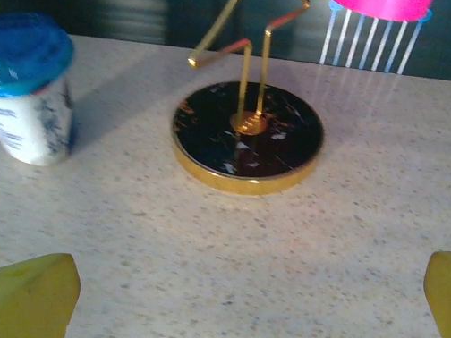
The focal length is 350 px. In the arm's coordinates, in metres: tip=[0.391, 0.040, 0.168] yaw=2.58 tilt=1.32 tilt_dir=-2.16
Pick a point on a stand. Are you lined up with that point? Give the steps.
Stand: pixel (247, 138)
Where the gripper would land if lowered vertically: below the image
Error right in the image ≈ 0.012 m
Error up in the image ≈ 0.211 m
Image right, in the arm's axes = (cos(yaw), sin(yaw)) = (cos(2.58), sin(2.58)) = (-0.846, 0.533)
Image up, in the arm's axes = (-sin(yaw), cos(yaw)) = (-0.533, -0.846)
Move = error right * image right + error up * image up = 0.012 * (-0.846, 0.533) + 0.211 * (-0.533, -0.846) = (-0.123, -0.172) m
Target = tip + move = (0.391, 0.040) + (-0.123, -0.172) = (0.268, -0.132) m
Distance to move = sqrt((-0.123)^2 + (-0.172)^2) = 0.211 m
Lined up (within 0.02 m)? 0.211 >= 0.02, so no
